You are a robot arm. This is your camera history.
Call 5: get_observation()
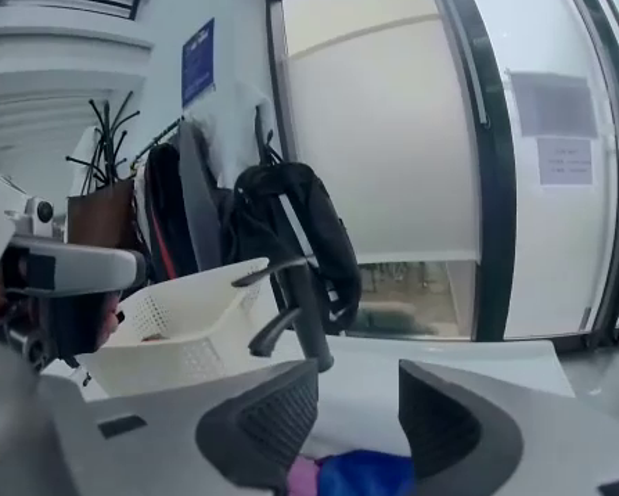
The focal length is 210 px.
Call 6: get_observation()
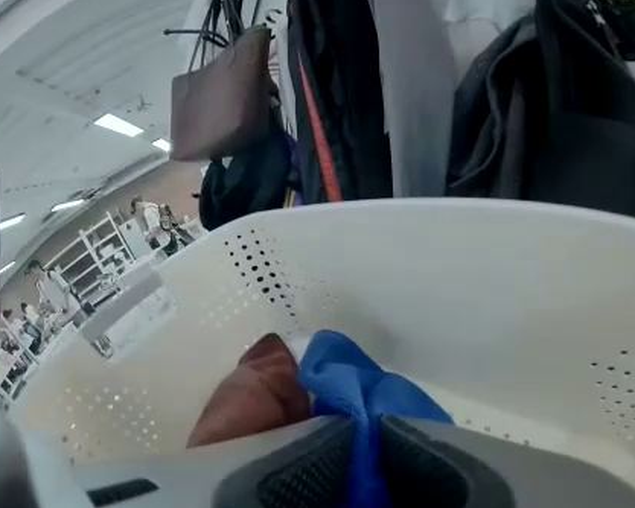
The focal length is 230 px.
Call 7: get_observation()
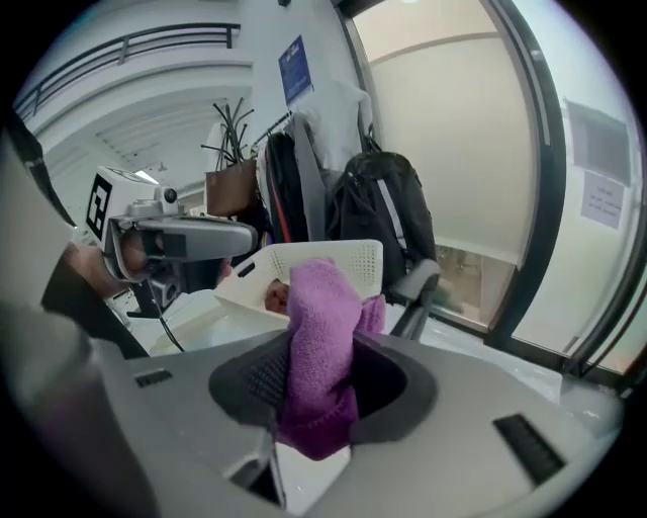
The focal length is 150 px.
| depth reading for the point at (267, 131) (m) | 0.830 |
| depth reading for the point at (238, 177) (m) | 0.698 |
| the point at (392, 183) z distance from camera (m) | 0.475 |
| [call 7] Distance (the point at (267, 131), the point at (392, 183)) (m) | 0.923 |
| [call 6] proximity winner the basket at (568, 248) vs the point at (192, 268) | basket at (568, 248) |
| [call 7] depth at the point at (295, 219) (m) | 0.712 |
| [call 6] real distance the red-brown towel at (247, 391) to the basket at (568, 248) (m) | 0.183 |
